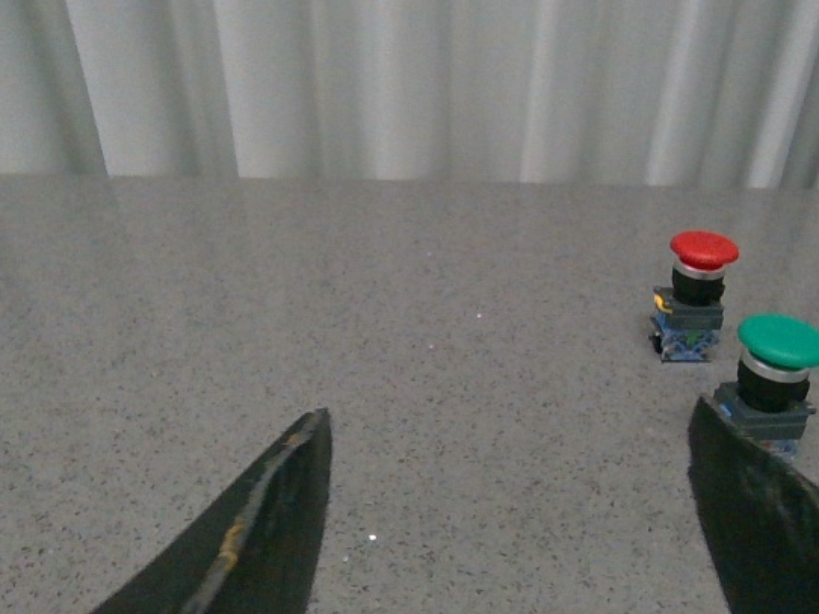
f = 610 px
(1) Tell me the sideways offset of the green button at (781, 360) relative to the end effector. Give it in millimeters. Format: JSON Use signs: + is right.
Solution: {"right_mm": 138}
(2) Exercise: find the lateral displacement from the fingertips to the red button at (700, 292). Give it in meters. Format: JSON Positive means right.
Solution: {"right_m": 0.144}
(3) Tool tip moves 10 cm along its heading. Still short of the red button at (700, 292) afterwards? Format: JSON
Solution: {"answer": true}
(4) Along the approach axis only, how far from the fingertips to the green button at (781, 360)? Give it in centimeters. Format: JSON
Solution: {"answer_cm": 13.3}
